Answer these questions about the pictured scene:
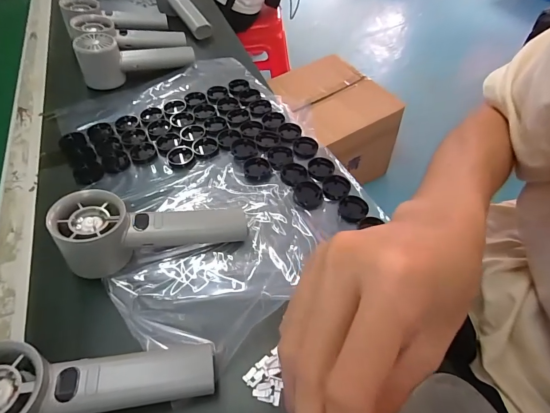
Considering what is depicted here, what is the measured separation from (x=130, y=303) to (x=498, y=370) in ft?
1.180

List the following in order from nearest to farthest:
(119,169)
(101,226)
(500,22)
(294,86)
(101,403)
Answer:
(101,403)
(101,226)
(119,169)
(294,86)
(500,22)

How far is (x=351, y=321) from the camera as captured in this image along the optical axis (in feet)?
0.418

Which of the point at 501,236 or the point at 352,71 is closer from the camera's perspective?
the point at 501,236

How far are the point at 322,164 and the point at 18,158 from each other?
1.168 feet

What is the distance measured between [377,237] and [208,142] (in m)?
0.309

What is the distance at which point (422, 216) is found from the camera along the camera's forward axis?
0.633ft

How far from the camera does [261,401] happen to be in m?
0.242

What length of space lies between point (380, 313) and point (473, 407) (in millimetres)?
151

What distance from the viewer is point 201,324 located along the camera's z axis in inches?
10.66

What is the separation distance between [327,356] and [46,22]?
77.4 cm

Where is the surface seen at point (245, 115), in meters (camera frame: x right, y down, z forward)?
(-0.038, -0.119, 0.442)

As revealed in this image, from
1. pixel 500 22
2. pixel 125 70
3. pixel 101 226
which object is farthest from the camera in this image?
pixel 500 22

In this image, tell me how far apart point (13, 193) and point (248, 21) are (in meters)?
0.978

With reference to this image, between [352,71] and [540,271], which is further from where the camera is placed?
[352,71]

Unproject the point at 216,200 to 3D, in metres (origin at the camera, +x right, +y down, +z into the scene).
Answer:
(-0.061, -0.006, 0.356)

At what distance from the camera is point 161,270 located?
306mm

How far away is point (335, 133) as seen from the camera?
103.1 centimetres

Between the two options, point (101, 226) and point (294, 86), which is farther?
point (294, 86)

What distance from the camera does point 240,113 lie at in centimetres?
44.7

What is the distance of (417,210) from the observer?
0.201 m

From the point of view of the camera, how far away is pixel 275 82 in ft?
3.750

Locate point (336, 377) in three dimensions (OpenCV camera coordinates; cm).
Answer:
(2.2, 6.1, 12.1)
